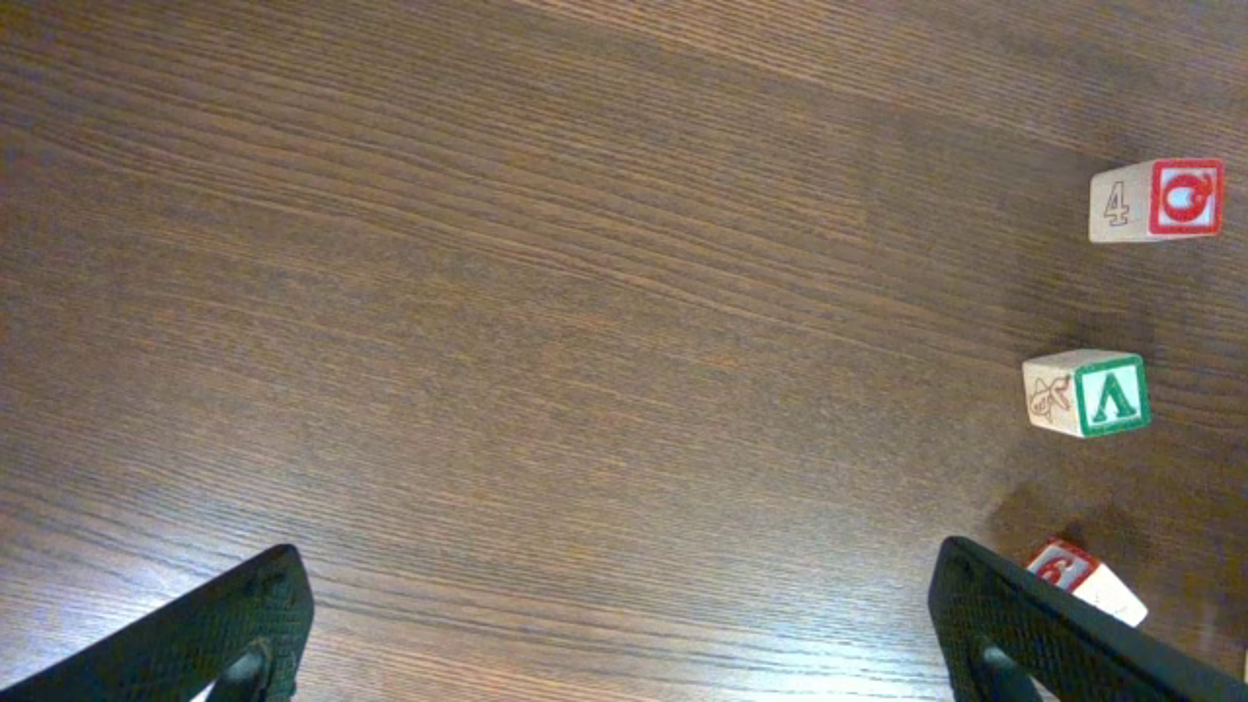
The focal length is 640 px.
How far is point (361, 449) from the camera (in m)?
0.268
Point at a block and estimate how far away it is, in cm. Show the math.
Pixel: (1159, 197)
Endpoints: (1154, 161), (1158, 241)
Span in the image = sqrt((1158 - 1154)^2 + (241 - 161)^2) = 80 px
Real span: about 3.1 cm
Depth = focal length * real span / span in the image = 640 * 3.1 / 80 = 24.8 cm
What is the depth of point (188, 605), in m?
0.072
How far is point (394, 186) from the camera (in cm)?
26.3
